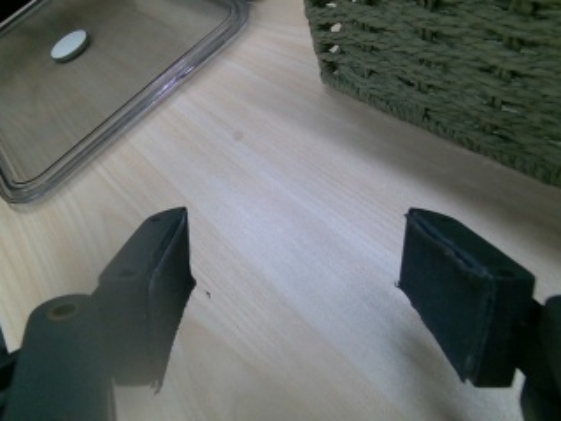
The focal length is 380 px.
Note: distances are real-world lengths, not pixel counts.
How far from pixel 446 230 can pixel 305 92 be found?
137 mm

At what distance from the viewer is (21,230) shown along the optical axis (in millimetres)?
212

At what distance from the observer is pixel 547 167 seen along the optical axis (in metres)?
0.134

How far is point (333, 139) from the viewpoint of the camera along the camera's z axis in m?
0.180

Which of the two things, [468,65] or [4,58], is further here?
[4,58]

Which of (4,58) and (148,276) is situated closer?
(148,276)

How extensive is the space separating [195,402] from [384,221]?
0.317 ft

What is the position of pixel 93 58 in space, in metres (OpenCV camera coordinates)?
(-0.150, -0.122, 0.296)

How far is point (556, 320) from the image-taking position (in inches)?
2.50

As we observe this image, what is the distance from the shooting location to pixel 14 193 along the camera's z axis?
0.219 meters

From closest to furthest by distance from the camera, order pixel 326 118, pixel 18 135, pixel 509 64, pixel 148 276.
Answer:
1. pixel 148 276
2. pixel 509 64
3. pixel 326 118
4. pixel 18 135

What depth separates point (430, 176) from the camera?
15.5 cm

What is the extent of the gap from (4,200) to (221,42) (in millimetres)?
168

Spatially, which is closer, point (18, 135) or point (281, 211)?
point (281, 211)

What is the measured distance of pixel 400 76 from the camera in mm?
156

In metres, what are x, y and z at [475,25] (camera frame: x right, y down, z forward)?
(0.059, -0.056, 0.118)

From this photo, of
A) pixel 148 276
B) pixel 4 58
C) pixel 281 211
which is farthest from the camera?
pixel 4 58

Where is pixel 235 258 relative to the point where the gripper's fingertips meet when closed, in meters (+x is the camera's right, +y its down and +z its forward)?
(-0.022, 0.014, 0.048)

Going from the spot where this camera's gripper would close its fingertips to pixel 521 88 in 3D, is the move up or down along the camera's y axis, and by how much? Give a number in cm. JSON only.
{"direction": "up", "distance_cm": 4.4}

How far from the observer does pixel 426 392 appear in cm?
11.6

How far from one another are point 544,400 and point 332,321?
0.250 ft

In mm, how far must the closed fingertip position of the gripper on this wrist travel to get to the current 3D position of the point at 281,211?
55

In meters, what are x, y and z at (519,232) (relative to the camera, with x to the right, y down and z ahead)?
(0.082, 0.008, 0.134)

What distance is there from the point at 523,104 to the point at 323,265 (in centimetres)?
8.5

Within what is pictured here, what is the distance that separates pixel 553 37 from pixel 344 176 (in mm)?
83

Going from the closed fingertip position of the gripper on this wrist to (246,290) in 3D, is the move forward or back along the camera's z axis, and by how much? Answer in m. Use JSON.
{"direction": "forward", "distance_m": 0.039}

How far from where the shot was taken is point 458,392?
4.50 inches
